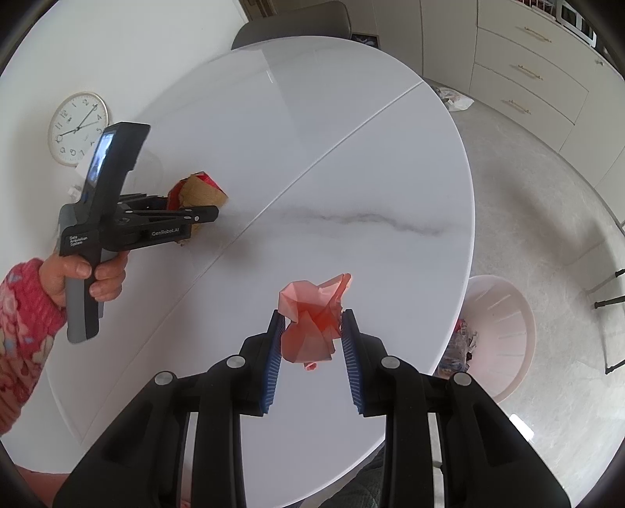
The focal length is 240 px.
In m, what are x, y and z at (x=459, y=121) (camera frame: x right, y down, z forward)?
(0.939, -0.857, 1.138)

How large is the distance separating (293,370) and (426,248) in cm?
15.8

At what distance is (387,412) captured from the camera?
6.2 cm

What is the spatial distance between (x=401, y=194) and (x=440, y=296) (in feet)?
0.347

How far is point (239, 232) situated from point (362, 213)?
13.1 cm

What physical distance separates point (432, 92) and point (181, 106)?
0.572 meters

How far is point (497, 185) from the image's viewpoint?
94.3 centimetres

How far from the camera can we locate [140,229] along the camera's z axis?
0.521 feet

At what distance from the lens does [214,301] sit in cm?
23.0

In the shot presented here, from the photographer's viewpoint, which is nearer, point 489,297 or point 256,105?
point 256,105

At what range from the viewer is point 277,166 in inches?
10.90

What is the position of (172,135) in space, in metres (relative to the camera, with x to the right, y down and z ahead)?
(-0.296, -0.257, 0.403)

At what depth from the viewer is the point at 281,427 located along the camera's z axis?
171 millimetres

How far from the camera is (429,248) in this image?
199 millimetres

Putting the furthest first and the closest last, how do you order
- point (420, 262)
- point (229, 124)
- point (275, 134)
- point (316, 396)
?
point (229, 124) → point (275, 134) → point (420, 262) → point (316, 396)

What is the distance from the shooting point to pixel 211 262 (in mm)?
248

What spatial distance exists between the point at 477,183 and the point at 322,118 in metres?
1.091

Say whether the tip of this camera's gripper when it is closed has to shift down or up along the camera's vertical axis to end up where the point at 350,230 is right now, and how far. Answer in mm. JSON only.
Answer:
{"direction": "up", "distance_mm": 61}

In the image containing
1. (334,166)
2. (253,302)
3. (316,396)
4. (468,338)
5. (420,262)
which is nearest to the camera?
(316,396)

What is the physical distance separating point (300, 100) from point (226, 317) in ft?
1.094

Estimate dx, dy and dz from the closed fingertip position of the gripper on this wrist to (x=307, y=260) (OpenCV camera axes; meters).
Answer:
(-0.005, -0.034, 0.093)

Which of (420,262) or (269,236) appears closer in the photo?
(420,262)

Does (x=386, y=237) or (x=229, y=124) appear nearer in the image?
(x=386, y=237)

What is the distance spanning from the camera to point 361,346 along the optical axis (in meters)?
0.087

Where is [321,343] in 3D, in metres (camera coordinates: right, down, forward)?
(0.005, 0.042, 0.112)

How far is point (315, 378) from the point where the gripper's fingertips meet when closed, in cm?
8.3

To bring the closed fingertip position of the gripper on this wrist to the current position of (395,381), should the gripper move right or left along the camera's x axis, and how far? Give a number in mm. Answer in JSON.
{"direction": "right", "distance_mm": 25}
